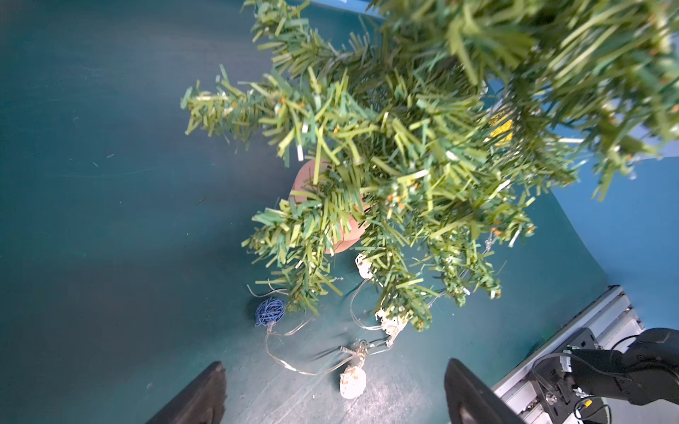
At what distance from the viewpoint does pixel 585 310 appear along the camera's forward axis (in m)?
0.462

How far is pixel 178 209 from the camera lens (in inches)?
10.04

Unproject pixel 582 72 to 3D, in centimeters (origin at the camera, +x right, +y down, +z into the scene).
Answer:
(8.5, -5.0, 8.2)

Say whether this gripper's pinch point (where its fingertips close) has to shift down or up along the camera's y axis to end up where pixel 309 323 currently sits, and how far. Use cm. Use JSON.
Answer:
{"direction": "down", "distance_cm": 5.0}

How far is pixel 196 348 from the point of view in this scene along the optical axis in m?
0.223

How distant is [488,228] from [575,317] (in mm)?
511

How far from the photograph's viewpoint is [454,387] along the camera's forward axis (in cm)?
8.3

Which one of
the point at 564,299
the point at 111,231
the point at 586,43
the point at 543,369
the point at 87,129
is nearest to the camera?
the point at 586,43

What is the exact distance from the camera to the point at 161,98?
286 mm

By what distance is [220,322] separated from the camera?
9.31 inches

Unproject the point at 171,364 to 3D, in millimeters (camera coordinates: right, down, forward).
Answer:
(-147, 114, 213)

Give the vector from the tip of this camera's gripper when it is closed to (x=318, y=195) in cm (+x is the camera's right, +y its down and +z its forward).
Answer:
(-0.9, -6.6, 2.6)

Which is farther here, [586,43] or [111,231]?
[111,231]

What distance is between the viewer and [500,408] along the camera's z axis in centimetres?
6.6

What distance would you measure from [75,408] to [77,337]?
5.0 cm

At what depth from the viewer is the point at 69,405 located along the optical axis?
183 mm

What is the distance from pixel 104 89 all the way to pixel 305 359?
1.174 feet

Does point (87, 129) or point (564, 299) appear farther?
point (564, 299)

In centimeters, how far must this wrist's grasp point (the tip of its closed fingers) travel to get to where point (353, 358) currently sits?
19.8

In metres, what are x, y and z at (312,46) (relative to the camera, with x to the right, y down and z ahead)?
(-0.013, -0.097, 0.136)

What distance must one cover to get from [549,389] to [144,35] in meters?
0.726

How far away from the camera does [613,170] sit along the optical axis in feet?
0.303

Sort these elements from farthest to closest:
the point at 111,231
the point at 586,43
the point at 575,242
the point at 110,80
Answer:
the point at 575,242 > the point at 110,80 > the point at 111,231 > the point at 586,43

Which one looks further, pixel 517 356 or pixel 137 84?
pixel 517 356

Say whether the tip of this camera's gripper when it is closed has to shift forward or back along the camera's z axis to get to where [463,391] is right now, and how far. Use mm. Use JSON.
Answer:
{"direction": "back", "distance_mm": 18}

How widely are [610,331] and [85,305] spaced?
0.798 metres

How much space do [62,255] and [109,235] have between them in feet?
0.114
